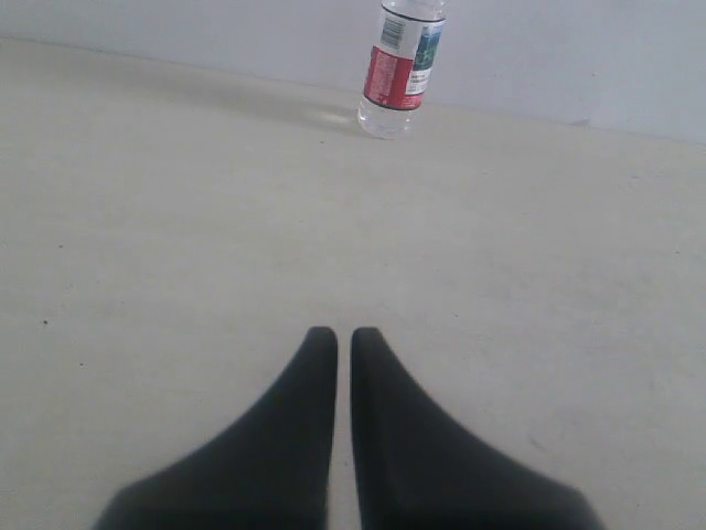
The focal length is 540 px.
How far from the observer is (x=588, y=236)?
476mm

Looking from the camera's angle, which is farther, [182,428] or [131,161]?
[131,161]

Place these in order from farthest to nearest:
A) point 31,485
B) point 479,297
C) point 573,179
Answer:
point 573,179
point 479,297
point 31,485

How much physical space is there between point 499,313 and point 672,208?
10.63 inches

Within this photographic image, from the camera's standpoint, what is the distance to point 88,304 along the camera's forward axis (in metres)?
0.329

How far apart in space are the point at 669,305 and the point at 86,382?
15.82 inches

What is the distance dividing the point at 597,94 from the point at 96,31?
0.609 m

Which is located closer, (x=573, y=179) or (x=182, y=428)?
(x=182, y=428)

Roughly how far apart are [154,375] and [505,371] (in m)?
0.207

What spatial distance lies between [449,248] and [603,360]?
13.4 cm

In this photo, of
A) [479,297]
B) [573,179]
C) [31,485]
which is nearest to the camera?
[31,485]

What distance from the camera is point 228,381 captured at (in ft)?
0.987

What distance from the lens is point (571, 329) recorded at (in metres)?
0.379

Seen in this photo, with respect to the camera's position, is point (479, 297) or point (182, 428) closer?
point (182, 428)

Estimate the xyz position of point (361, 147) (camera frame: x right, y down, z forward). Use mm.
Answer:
(11, -94, 548)

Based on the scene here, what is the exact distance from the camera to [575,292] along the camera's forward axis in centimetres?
41.2

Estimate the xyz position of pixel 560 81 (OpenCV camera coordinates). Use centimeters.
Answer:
(26.4, -20.0, 68.8)

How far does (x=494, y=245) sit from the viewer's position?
44.3cm

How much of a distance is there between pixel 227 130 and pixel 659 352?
1.341ft

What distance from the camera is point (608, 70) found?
0.684 metres

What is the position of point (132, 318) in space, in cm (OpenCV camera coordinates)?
(-12.9, 4.6, 32.5)

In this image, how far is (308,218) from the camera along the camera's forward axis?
1.425 ft

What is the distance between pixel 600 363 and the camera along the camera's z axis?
1.171ft
